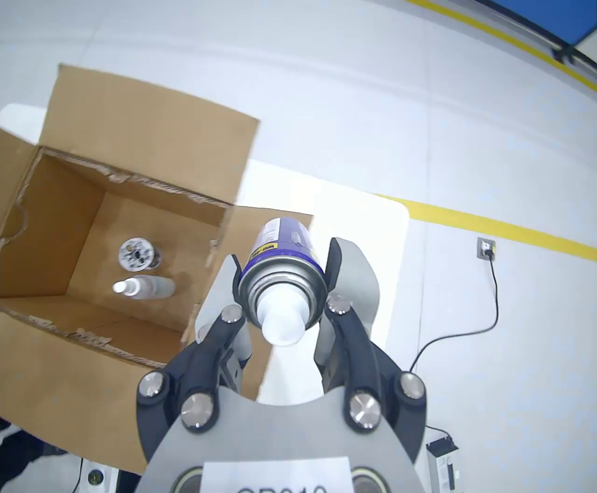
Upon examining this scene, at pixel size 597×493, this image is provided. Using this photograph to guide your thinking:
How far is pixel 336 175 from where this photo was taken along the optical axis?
1.115 m

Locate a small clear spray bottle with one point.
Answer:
(143, 287)

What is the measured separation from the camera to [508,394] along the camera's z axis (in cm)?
103.6

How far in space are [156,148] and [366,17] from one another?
5.689ft

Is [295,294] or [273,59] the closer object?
[295,294]

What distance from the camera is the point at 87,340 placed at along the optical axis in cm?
27.4

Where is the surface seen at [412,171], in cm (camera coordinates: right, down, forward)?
(64.2, -38.1, 116.5)

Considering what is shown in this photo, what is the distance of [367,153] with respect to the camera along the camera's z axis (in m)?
1.150

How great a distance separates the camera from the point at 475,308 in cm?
109.6

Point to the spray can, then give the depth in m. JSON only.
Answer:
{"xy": [281, 248], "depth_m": 0.109}

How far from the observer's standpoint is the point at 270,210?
0.844 ft

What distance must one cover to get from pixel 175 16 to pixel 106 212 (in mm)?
1506

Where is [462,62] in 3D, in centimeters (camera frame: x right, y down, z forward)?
(110.8, -116.8, 131.0)

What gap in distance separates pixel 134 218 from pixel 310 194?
1.168ft

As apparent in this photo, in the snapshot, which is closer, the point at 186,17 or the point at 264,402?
the point at 264,402

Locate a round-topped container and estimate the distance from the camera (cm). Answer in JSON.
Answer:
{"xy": [136, 255], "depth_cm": 38.2}

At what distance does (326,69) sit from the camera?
47.04 inches

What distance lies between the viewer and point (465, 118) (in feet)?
4.102

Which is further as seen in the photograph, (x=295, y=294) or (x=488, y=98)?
(x=488, y=98)

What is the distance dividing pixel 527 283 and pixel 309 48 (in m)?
1.790
